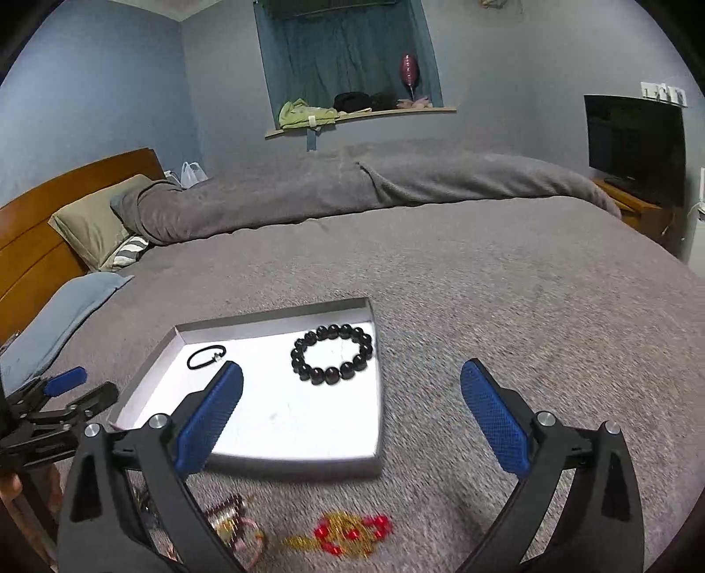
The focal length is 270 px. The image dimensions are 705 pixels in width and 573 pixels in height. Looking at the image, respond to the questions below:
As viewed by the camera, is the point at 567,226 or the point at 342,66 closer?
the point at 567,226

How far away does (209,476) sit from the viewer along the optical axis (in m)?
0.169

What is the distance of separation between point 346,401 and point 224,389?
6.18 inches

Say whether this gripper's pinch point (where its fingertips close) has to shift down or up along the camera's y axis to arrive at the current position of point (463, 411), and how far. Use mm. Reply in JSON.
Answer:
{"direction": "down", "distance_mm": 62}

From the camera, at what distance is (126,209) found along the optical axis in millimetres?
852

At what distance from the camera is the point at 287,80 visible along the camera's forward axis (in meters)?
2.009

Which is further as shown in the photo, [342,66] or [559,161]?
[342,66]

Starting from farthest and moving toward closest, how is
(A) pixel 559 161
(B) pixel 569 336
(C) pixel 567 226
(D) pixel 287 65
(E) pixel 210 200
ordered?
1. (D) pixel 287 65
2. (A) pixel 559 161
3. (E) pixel 210 200
4. (C) pixel 567 226
5. (B) pixel 569 336

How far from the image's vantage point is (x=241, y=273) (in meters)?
0.529

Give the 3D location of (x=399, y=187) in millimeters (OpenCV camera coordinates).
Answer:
(134, -269, 676)

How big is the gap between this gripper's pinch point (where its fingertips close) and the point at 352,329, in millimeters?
168

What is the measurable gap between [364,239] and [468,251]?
214mm

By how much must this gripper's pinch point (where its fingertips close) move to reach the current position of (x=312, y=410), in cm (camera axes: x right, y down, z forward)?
(-3.4, 7.2, 9.7)

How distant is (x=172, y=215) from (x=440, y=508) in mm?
1149

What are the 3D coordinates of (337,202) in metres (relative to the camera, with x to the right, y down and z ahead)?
(-0.032, -0.239, 0.722)

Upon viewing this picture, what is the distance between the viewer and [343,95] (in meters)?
1.958

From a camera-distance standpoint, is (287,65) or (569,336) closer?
(569,336)

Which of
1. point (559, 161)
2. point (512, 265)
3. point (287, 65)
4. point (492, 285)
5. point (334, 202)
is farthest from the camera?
point (287, 65)

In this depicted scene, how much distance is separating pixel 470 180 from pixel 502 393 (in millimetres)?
710

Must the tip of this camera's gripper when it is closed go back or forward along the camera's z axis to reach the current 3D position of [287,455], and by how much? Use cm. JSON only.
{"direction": "forward", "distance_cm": 6.0}

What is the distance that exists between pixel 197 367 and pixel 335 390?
7.64 inches

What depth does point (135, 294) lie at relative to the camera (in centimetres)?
56.6

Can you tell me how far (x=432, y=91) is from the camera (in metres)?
1.769

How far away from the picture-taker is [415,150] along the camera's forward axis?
105.3cm

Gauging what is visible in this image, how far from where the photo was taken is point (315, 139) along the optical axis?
200.8 cm

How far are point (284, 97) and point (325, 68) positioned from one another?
64.0cm

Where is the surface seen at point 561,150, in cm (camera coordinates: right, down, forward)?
(156.5, -101.8, 133.6)
